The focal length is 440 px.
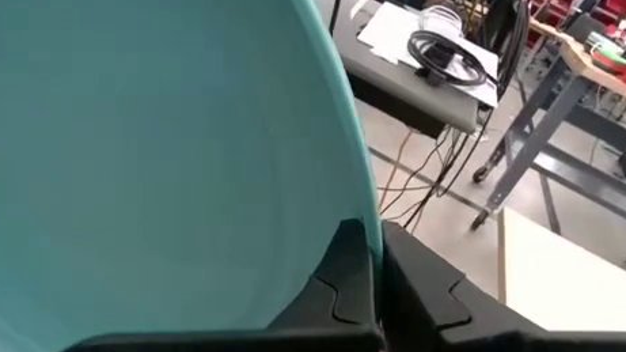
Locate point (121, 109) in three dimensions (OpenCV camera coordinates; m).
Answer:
(-0.056, -0.020, 0.132)

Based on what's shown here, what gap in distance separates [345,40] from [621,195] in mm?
2534

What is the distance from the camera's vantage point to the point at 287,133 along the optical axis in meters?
0.117

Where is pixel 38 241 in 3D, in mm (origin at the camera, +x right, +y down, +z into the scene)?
(-98, 23, 162)

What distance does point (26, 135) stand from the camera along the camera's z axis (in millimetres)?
145

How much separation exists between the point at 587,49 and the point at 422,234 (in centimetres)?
127.6

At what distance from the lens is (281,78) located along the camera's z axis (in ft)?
0.360

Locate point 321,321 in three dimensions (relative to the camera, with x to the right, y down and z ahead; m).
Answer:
(0.001, 0.020, 0.061)

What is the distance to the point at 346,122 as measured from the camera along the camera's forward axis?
8.9 centimetres

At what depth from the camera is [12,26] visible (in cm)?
12.9

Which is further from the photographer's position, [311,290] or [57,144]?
[57,144]

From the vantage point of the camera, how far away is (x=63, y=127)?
14.0cm

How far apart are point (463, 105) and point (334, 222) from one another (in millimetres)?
699

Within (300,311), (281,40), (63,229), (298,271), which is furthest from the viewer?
(63,229)

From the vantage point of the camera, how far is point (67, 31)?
126 millimetres

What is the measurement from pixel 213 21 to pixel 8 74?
0.236 ft

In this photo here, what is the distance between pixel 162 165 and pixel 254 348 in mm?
111

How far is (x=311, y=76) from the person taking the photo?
0.336 feet

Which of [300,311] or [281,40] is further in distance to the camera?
[281,40]

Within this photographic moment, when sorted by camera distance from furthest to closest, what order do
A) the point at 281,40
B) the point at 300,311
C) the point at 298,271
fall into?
the point at 298,271, the point at 281,40, the point at 300,311

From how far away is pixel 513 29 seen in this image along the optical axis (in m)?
0.981

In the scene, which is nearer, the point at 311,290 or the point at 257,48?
the point at 311,290

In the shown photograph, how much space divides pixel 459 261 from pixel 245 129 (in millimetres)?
2047
